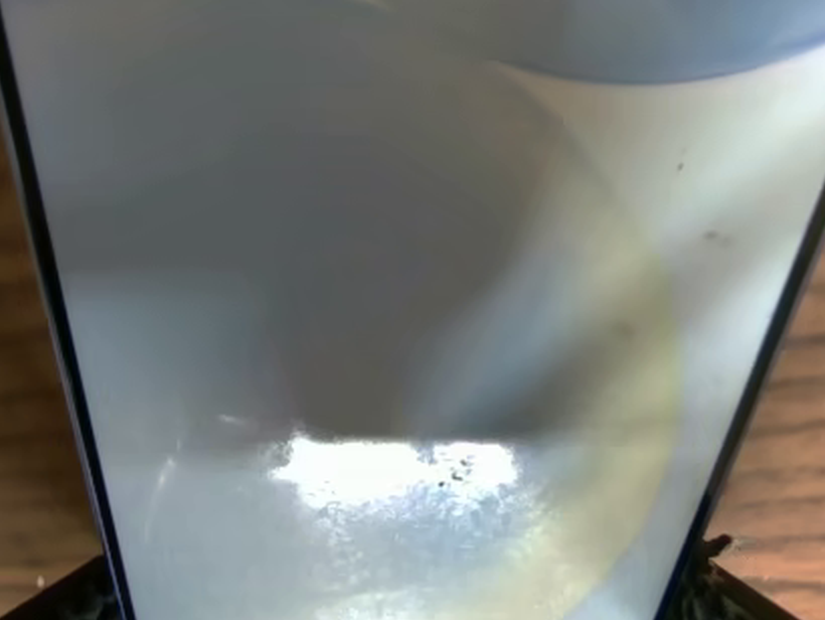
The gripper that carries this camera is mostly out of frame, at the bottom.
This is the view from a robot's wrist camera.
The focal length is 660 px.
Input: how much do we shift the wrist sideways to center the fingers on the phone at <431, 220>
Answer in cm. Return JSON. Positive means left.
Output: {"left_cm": -0.7}
